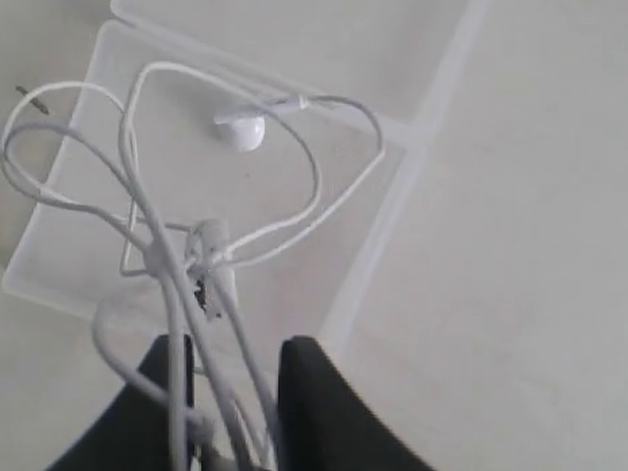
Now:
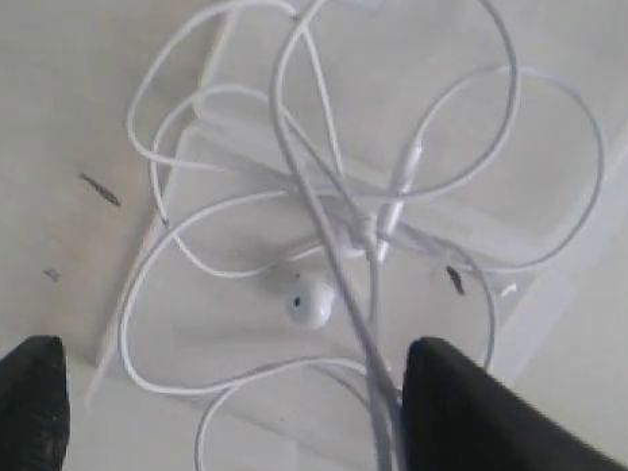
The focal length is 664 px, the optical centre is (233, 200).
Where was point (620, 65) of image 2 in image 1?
out of view
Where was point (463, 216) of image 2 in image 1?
[336, 115]
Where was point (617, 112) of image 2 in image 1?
[444, 25]
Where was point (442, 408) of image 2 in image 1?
on the gripper
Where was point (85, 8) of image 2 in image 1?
out of view
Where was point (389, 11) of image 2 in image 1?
out of view
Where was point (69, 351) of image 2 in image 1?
out of view
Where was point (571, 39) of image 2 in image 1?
out of view
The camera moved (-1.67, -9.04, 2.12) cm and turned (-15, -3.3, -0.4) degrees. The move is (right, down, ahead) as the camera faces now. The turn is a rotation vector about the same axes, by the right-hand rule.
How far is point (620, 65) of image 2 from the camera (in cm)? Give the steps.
In image 1: out of view, so can't triangulate
Depth ≈ 17.1 cm
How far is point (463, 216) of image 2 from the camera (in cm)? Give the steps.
In image 1: (336, 115)
Lens distortion: small
Without the rotation = (336, 115) rotated by (15, 3.3, 0.4) degrees = (386, -73)
Parallax in y = -73 − 216 = -289 px
Pixels from centre = -73 − 200 = -273 px
Depth = (focal length × move down − pixels from centre × move ahead) ÷ parallax = (664 × (-9.04) − (-273) × 2.12) ÷ (-289) = (-6002.56 − (-578.76)) ÷ (-289) = -5423.8 ÷ (-289) = 18.8 cm
